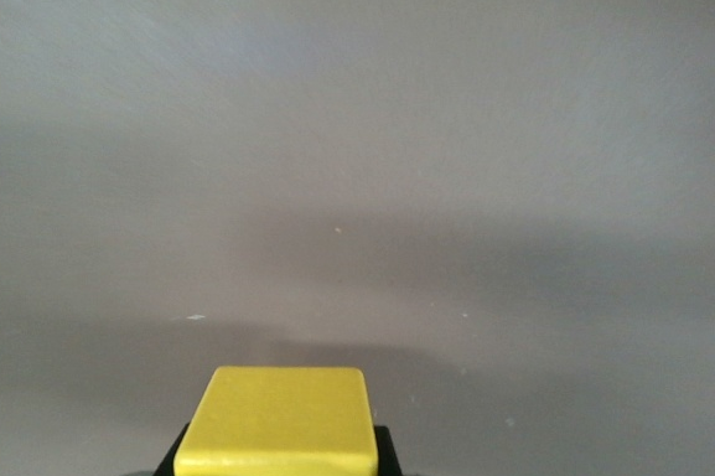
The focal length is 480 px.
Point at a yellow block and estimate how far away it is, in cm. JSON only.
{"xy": [275, 458], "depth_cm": 11.9}
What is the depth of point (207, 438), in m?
0.126
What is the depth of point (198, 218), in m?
0.195
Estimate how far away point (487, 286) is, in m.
0.203
